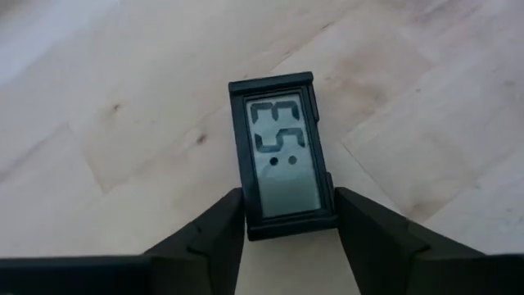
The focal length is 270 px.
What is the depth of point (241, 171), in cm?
10.0
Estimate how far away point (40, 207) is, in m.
0.127
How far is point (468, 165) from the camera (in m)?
0.102
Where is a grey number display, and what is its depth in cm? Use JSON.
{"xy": [282, 156], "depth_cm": 10.2}
